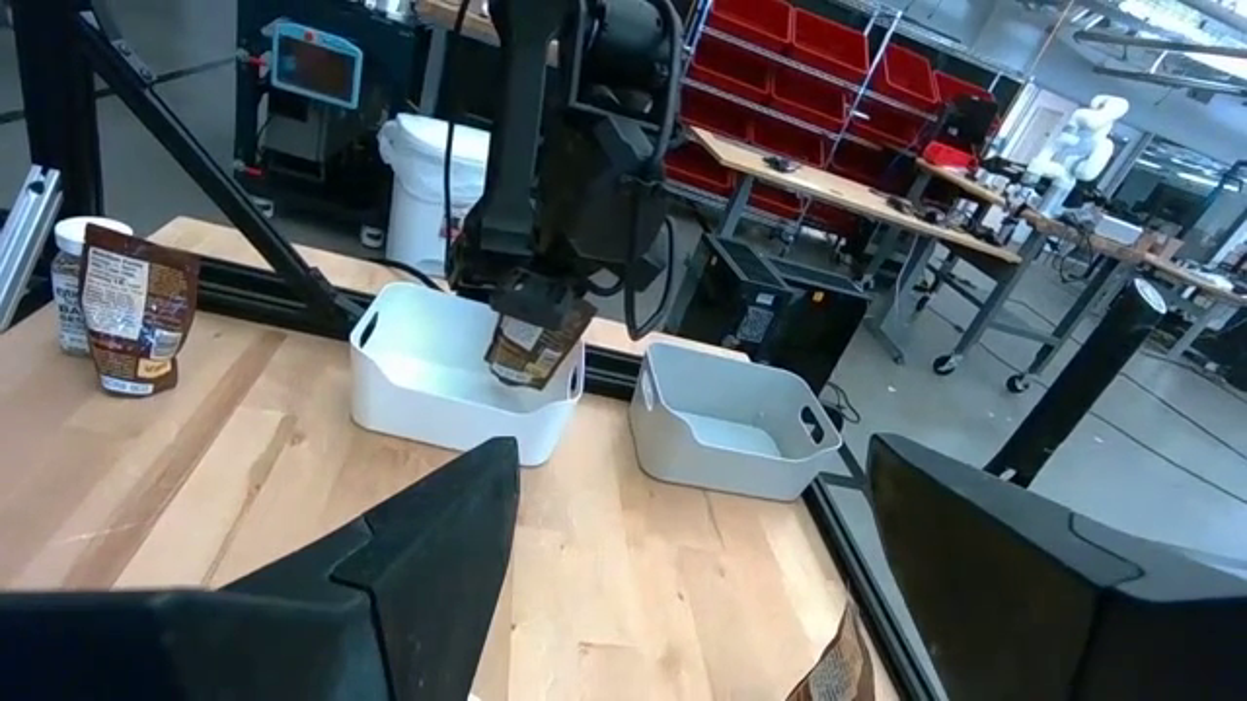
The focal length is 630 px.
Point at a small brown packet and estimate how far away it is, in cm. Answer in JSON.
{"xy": [141, 275], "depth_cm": 45.9}
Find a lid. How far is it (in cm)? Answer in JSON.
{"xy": [71, 226], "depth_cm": 46.2}
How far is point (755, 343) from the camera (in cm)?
242.2
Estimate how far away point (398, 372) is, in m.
0.61
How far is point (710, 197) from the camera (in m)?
4.47
